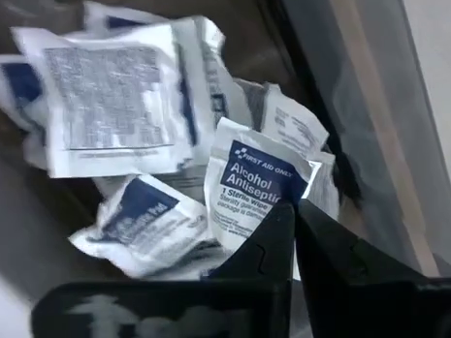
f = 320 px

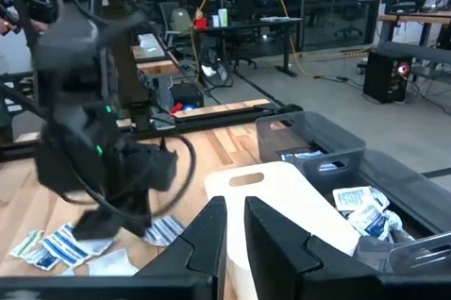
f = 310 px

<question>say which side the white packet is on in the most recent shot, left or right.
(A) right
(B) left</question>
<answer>(B) left</answer>
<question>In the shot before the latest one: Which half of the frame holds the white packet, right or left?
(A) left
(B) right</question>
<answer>(A) left</answer>
